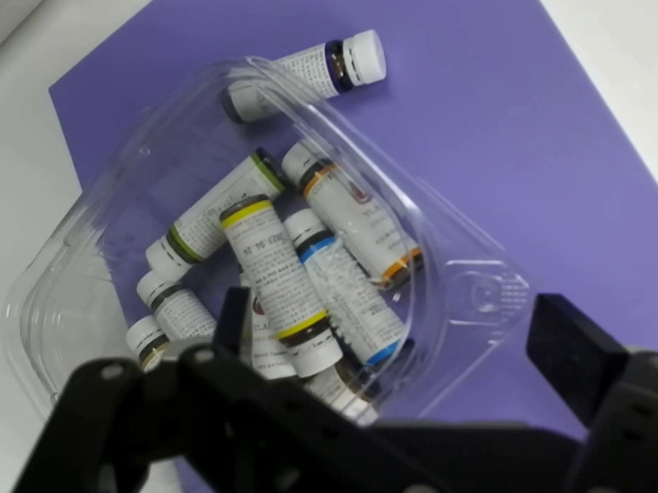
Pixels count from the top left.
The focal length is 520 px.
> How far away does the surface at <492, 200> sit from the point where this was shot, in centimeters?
Roughly 23.1 cm
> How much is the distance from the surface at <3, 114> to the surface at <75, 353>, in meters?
Roughly 0.181 m
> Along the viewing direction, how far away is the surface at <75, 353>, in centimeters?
Roughly 31.3 cm
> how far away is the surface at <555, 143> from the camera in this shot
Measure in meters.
Roughly 0.224 m
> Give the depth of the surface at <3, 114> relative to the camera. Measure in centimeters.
Roughly 35.4 cm
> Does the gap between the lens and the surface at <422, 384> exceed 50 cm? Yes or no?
No
